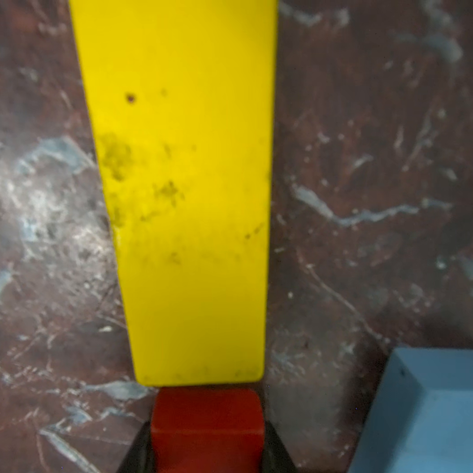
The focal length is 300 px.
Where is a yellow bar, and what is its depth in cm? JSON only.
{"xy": [177, 60], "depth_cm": 4.5}
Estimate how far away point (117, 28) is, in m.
0.044
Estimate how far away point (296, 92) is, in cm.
6.0
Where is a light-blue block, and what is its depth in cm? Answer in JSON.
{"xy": [452, 402], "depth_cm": 7.4}
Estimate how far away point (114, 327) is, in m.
0.082
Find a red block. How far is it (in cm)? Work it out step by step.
Position in the image: (207, 423)
Endpoints: (155, 462), (259, 462)
Span in pixels = 259 − 155 = 104 px
Real span ≈ 2.8 cm
Depth = focal length × real span / span in pixels = 300 × 2.8 / 104 = 8.1 cm
